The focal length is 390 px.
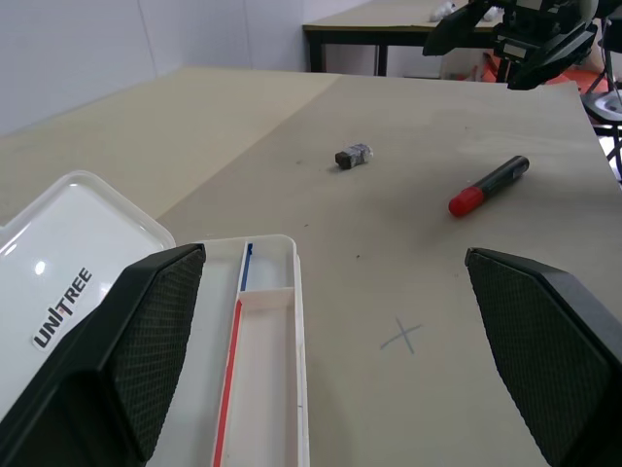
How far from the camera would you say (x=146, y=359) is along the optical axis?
0.067 metres

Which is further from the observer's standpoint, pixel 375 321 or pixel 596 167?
pixel 596 167

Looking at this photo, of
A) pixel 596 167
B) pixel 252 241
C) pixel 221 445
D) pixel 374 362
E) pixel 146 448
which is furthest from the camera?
pixel 596 167

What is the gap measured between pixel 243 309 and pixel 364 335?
7.4 cm

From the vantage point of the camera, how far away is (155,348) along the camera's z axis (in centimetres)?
7.0

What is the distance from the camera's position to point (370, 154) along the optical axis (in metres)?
0.421

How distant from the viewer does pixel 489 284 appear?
0.090 m

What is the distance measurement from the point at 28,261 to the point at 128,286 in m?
0.156

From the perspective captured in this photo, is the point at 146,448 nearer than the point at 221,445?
Yes

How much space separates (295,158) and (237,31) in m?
0.692

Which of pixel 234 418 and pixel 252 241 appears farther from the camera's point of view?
pixel 252 241

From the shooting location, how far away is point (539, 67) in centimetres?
28.2

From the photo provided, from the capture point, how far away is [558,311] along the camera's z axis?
6.8 cm

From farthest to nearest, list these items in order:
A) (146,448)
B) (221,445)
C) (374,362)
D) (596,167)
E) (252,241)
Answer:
(596,167) > (252,241) > (374,362) > (221,445) > (146,448)

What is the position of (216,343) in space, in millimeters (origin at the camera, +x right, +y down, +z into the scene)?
(-54, 63, 222)

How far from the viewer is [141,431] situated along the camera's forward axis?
0.214 feet

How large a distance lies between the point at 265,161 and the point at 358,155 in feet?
0.333

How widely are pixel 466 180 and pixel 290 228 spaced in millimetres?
186

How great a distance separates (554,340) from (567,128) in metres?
0.519

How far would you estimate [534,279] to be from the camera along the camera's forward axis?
0.074m

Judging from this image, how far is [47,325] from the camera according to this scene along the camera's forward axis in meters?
0.179

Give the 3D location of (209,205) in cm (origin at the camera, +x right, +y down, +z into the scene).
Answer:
(-9.2, -2.6, 35.4)

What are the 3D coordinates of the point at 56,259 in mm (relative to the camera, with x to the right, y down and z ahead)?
(-131, 13, 197)
